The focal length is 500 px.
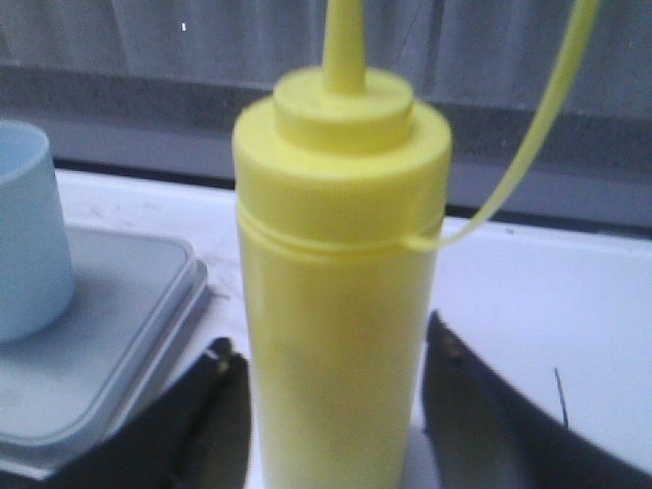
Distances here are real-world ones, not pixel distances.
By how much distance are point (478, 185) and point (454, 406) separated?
13.43 inches

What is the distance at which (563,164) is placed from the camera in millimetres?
371

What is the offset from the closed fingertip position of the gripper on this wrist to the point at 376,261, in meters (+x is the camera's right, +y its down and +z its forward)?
(0.010, -0.025, 0.003)

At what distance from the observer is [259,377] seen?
3.58 inches

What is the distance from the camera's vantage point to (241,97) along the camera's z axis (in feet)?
1.284

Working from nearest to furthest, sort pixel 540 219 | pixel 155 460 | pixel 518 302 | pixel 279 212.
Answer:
pixel 155 460
pixel 279 212
pixel 518 302
pixel 540 219

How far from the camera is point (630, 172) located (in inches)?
14.31

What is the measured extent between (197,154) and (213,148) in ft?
0.060

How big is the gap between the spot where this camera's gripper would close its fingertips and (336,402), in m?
0.034

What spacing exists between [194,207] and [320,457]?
29.8cm

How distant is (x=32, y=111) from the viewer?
1.452ft

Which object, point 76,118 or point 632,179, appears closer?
point 632,179

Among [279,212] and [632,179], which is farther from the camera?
[632,179]

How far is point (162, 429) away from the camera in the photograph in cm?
7.5

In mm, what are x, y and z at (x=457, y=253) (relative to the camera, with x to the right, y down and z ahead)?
(101, 15, 375)

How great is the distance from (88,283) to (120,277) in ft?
0.056

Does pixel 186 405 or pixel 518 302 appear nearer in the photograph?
pixel 186 405

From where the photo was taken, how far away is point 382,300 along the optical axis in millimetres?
127

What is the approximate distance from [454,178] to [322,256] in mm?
306

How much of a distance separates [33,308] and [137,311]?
0.048 meters

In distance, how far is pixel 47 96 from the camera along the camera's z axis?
0.429 metres

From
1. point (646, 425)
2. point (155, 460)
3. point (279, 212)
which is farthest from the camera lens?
point (646, 425)

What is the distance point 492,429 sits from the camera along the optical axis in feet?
0.243

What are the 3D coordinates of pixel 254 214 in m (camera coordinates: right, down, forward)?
(-0.017, -0.005, 0.127)

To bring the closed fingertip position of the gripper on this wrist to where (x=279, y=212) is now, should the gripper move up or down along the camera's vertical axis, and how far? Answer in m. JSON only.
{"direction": "up", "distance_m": 0.037}

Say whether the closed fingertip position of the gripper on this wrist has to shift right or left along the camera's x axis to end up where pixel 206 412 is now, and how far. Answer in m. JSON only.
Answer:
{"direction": "left", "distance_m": 0.022}

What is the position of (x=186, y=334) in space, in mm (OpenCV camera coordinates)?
(-81, 60, 298)
